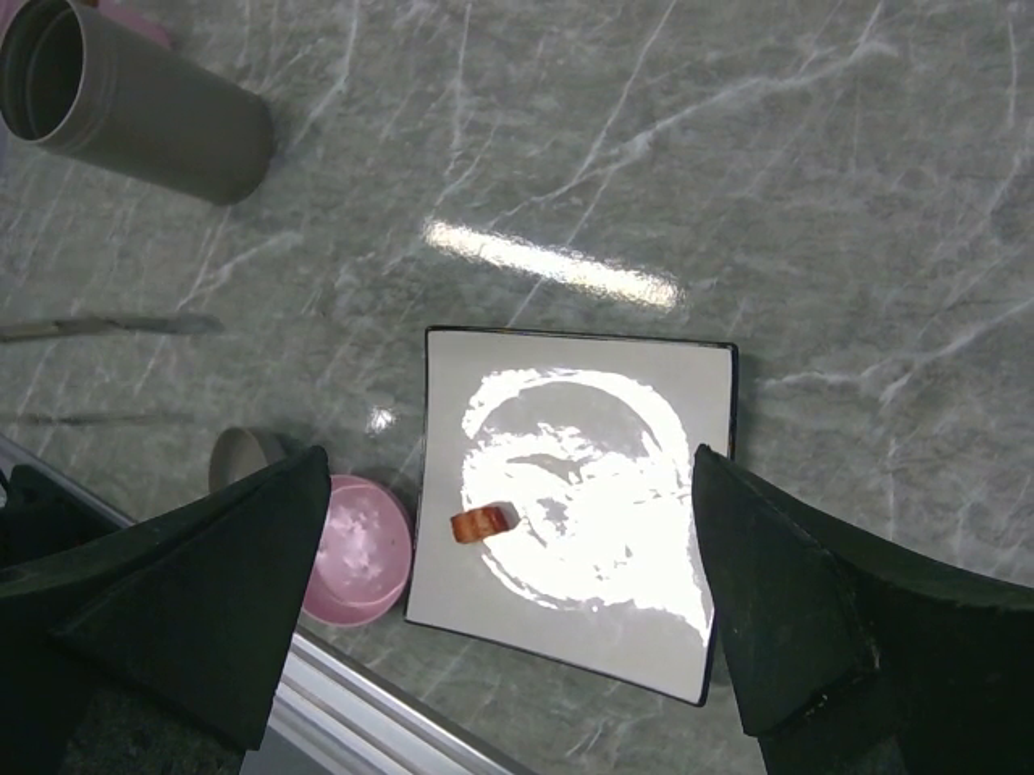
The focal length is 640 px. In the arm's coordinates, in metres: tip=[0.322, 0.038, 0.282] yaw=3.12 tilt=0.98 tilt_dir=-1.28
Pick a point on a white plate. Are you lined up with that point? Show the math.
White plate: at (575, 431)
Where the gripper would land if lowered straight down: (700, 427)
Offset right in the image ≈ -0.081 m
Offset up in the image ≈ -0.004 m
Image right, in the arm's axes = (cos(yaw), sin(yaw)) = (cos(3.12), sin(3.12)) = (-1.000, 0.022)
Image up, in the arm's axes = (-sin(yaw), cos(yaw)) = (-0.022, -1.000)
Move = offset right · image right + offset up · image up = -0.081 · (-1.000, 0.022) + (-0.004) · (-0.022, -1.000) = (0.081, 0.002) m
New position = tip + move = (0.322, 0.038) + (0.081, 0.002) = (0.403, 0.040) m
Distance to move = √(0.081² + 0.002²) = 0.081 m
Lined up (within 0.02 m)? 0.081 ≥ 0.02, so no
